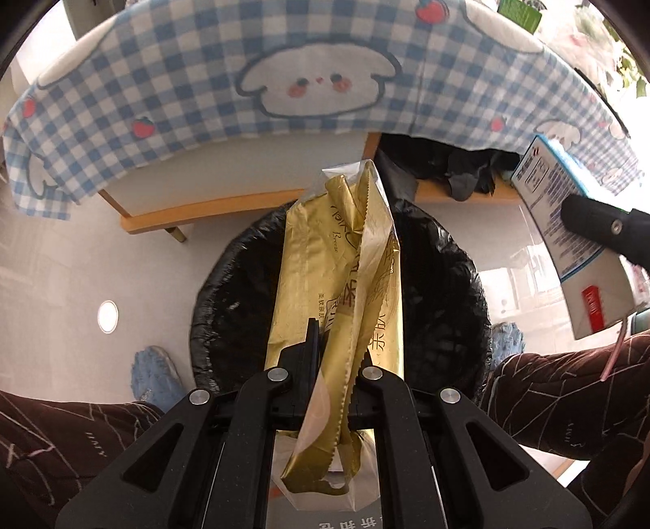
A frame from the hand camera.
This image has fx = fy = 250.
Hey, which is nearer the camera, the surface at (423,217) or the surface at (180,453)?
the surface at (180,453)

Depth estimate for the surface at (411,159), please. (Unit: cm)
33.5 cm

Depth of the surface at (361,385) from the viewer (cm)?
7.5 cm

Please tell me whether the surface at (347,94) or the surface at (204,79) is farther from the camera.
the surface at (347,94)

Estimate the camera's range to the surface at (260,403). (Unit: cm)
6.3 cm

Say how far the surface at (361,385) is from the surface at (347,94). (Unit: cm)
20.7 cm

From the surface at (411,159), how far is the surface at (204,79) (cm)?
30.1 cm

